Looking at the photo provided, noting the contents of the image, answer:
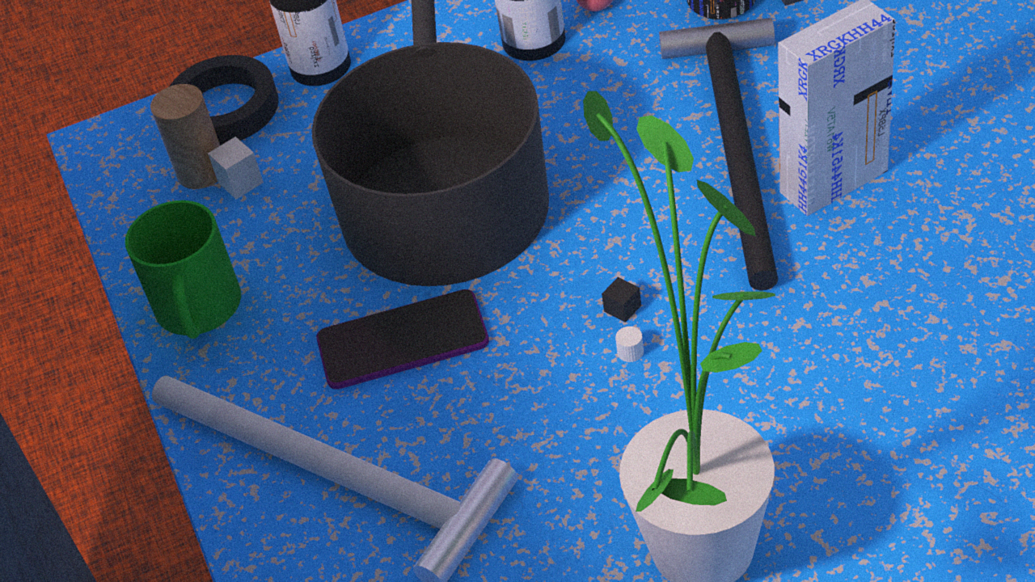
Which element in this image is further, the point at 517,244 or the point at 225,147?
the point at 225,147

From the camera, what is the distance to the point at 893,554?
123.4 cm

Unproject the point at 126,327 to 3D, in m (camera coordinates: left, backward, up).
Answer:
(0.349, -1.488, -0.033)

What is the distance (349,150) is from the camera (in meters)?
1.547

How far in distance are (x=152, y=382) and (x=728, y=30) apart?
2.111 feet

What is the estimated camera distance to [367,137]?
156.1cm

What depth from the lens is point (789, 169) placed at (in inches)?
57.55

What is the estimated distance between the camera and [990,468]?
4.180 feet

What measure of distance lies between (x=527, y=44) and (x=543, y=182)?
8.60 inches

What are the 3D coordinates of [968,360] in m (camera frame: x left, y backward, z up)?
(-0.364, -1.346, -0.056)

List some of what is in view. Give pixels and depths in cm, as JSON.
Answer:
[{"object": "box", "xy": [835, 105], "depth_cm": 140.0}, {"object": "phone", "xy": [401, 339], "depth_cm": 142.7}]

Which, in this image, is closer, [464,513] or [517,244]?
[464,513]

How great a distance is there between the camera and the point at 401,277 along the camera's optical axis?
1476mm

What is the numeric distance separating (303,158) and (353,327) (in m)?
0.242

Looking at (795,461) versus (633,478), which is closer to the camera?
(633,478)

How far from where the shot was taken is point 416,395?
4.571 ft

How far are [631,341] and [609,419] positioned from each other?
0.230 feet

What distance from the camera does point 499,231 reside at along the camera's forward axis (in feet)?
4.754
